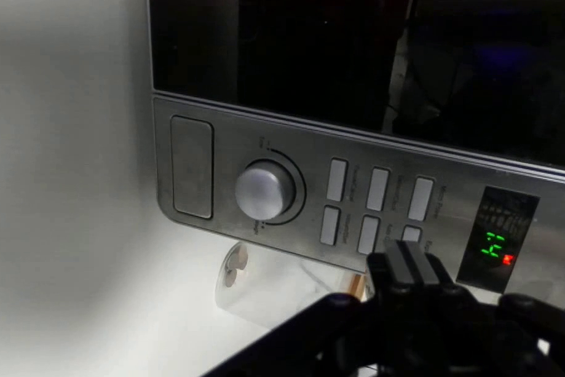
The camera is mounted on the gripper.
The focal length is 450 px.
Can I get the width of the round knob at (264, 190)? Report lengths in cm. Digits only.
3.1
Could you tell me whether the lit display at (487, 242) would fit into a gap 4.1 centimeters wide?
Yes.
How far apart are the round knob at (264, 190) and the lit display at (487, 242) in real space, point to point? Report lengths in cm. Digits only.
11.6
Report the depth value at the round knob at (264, 190). Report lengths in cm. Digits only.
23.8
